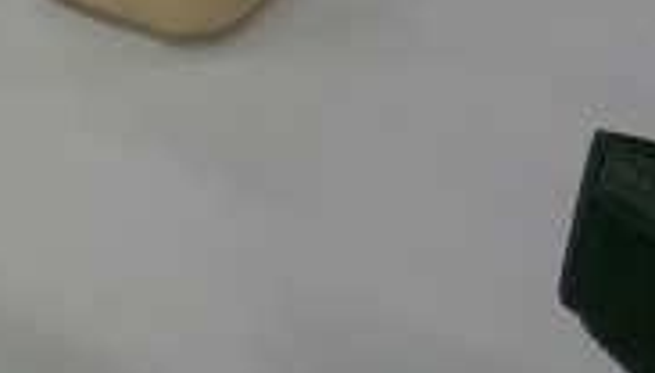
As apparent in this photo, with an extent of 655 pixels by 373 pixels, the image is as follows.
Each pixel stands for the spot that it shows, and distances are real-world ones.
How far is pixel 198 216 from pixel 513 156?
0.307ft

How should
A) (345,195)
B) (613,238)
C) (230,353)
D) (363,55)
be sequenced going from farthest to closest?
(363,55), (345,195), (230,353), (613,238)

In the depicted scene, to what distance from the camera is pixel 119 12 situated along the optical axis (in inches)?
9.72

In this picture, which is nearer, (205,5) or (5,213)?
(5,213)

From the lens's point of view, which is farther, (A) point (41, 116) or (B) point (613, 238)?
(A) point (41, 116)

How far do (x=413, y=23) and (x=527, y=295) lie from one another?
11.4cm

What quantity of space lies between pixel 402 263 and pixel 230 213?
0.045 meters

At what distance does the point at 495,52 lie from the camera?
0.901ft

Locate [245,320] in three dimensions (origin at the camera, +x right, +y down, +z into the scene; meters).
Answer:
(-0.020, 0.032, 0.187)

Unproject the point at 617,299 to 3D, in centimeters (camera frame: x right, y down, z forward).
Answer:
(3.0, 1.2, 9.2)

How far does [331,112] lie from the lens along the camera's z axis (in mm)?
242

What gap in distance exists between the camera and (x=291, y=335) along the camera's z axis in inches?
7.34

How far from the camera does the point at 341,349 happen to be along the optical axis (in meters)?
0.186

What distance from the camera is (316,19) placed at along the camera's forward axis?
0.275 meters

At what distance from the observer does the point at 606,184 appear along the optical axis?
92 millimetres

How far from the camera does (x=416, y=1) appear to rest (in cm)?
29.0

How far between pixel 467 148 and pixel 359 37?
0.059 meters

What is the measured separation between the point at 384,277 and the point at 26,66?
0.429 ft

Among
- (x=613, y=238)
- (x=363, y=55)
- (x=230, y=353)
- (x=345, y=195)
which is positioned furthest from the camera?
(x=363, y=55)

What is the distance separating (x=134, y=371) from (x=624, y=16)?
21.8 cm

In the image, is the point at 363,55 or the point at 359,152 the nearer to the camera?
the point at 359,152

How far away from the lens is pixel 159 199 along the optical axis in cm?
20.9

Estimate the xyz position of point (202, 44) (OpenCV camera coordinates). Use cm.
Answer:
(-4.2, -4.8, 25.7)
